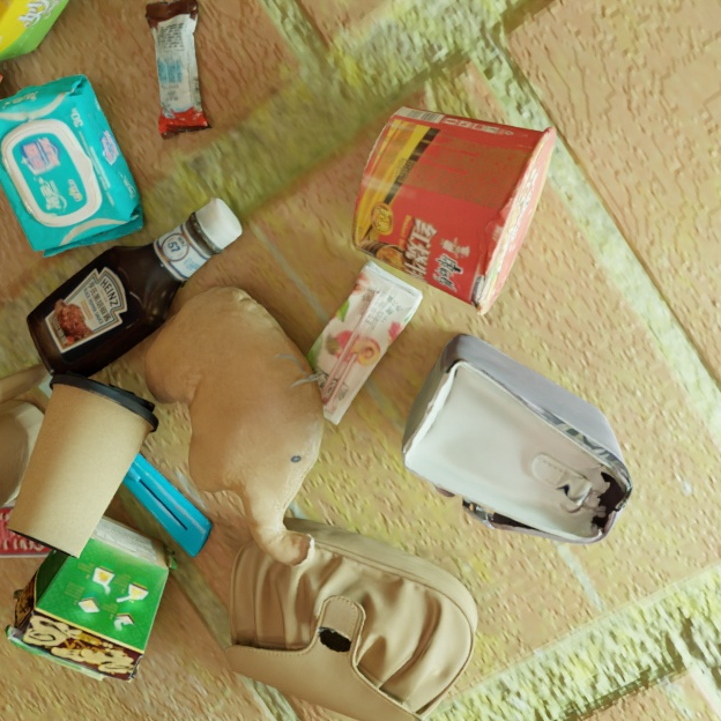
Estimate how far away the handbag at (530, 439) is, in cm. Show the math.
Endpoints: (418, 393), (619, 512)
Real size: about 16.6 cm
Apparent size = sqrt((619 - 418)^2 + (512 - 393)^2) = 234 px
Focal length: about 1060 px
Distance = focal length * real size / apparent size = 1060 * 16.6 / 234 = 75.2 cm
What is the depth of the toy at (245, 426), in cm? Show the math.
Endpoints: (189, 299), (309, 556)
Real size: about 22.1 cm
Apparent size = sqrt((309 - 189)^2 + (556 - 299)^2) = 284 px
Distance = focal length * real size / apparent size = 1060 * 22.1 / 284 = 82.5 cm
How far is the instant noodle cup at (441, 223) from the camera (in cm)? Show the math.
Endpoints: (549, 128), (484, 313)
Real size: about 14.2 cm
Apparent size = sqrt((549 - 484)^2 + (313 - 128)^2) = 196 px
Distance = focal length * real size / apparent size = 1060 * 14.2 / 196 = 76.8 cm
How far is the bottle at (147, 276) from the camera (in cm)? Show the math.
Endpoints: (41, 359), (232, 211)
Real size: about 19.7 cm
Apparent size = sqrt((232 - 41)^2 + (359 - 211)^2) = 242 px
Distance = focal length * real size / apparent size = 1060 * 19.7 / 242 = 86.3 cm
